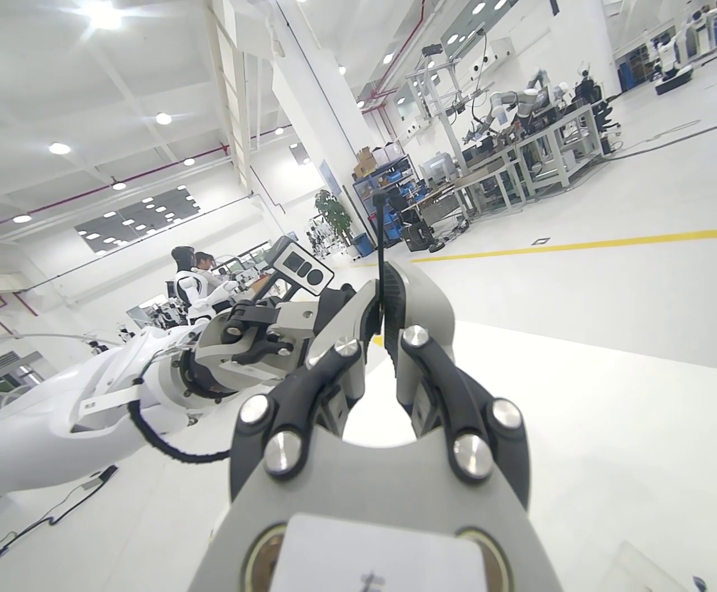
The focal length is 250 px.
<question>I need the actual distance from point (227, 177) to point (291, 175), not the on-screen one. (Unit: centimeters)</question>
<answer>189.9 centimeters</answer>
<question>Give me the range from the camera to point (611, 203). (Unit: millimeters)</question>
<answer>2254 millimeters</answer>
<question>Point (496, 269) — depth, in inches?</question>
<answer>90.3 inches</answer>
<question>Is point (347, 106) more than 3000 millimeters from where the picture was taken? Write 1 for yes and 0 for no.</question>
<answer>1</answer>
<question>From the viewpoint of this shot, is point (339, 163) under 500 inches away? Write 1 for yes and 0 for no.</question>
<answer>1</answer>
